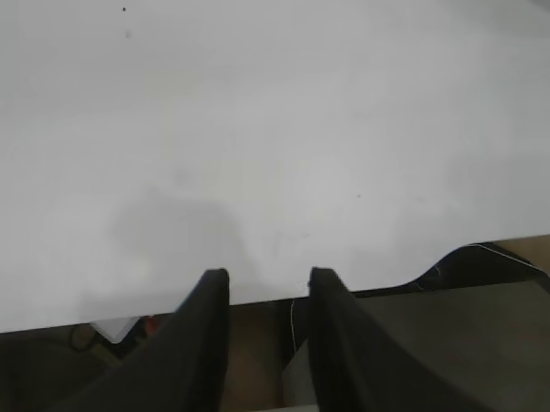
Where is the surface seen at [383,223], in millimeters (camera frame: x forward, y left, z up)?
(339, -74, -12)

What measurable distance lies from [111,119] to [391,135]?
0.19 m

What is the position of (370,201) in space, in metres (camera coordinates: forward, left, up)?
(0.340, -0.065, 0.003)

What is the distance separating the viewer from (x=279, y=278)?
13.09 inches

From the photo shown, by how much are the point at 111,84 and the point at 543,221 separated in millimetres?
312

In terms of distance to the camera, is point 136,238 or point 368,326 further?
point 136,238

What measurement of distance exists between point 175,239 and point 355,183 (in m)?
0.13

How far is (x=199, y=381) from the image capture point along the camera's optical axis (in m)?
0.08

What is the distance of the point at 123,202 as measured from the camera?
0.33 m

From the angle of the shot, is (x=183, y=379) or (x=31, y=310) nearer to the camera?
(x=183, y=379)

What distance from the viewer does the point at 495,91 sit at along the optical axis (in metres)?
0.35

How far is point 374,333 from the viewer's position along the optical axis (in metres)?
0.09

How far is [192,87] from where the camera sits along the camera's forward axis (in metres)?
0.34

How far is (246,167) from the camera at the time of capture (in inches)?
13.26

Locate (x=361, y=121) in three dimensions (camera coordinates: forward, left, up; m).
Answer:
(0.343, -0.060, 0.059)

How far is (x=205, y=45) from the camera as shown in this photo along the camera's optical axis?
34.1 cm

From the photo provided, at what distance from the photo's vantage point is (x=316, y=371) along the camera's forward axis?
111 millimetres

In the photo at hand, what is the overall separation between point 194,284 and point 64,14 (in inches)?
8.11

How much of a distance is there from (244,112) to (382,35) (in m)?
0.11

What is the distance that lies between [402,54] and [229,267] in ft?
0.63
